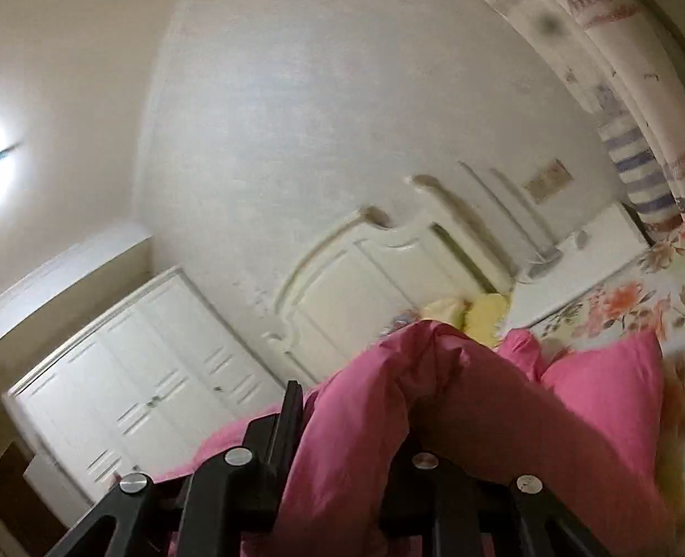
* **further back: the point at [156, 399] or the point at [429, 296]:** point at [156, 399]
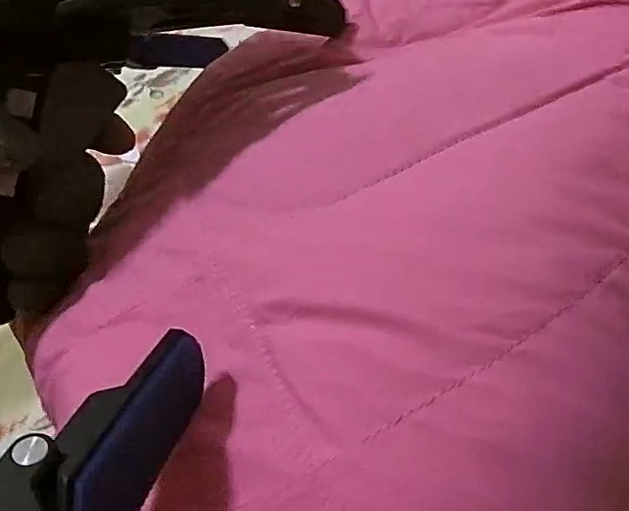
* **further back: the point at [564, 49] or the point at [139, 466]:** point at [564, 49]
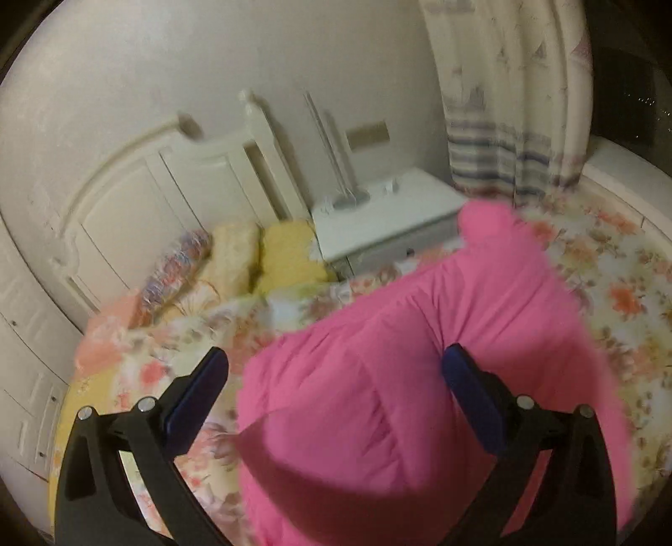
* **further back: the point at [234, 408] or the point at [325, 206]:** point at [325, 206]
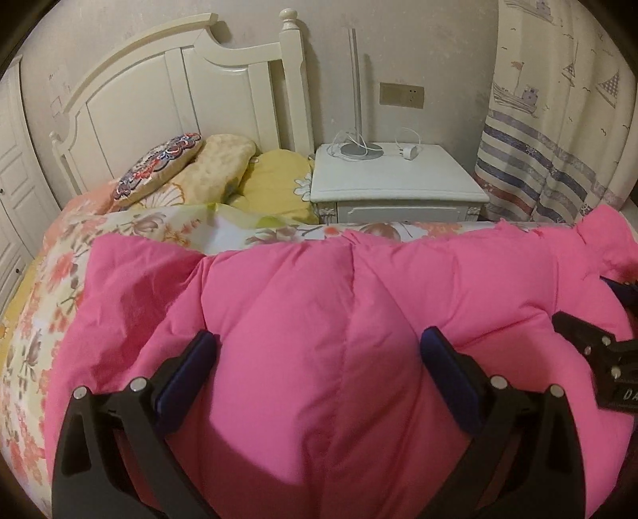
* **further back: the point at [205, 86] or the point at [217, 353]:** point at [205, 86]
